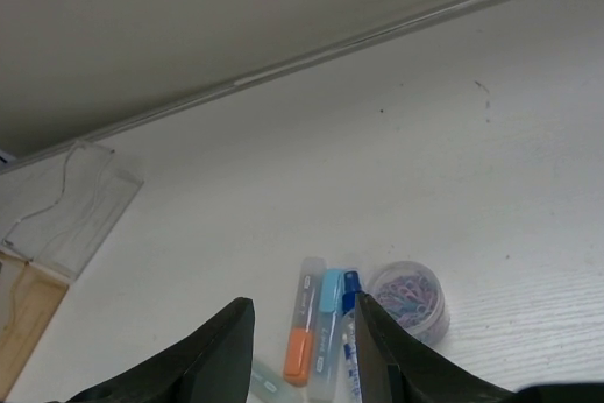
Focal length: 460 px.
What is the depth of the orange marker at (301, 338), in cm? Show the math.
Real span ≈ 12.2 cm
Edges: (294, 385), (315, 257)
Span in the image = sqrt((315 - 294)^2 + (385 - 257)^2) = 130 px
Distance from the camera = focal length * real span / span in the image = 460 * 12.2 / 130 = 43.2 cm
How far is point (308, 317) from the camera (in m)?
0.41
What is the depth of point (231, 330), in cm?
11.1
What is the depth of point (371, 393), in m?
0.10
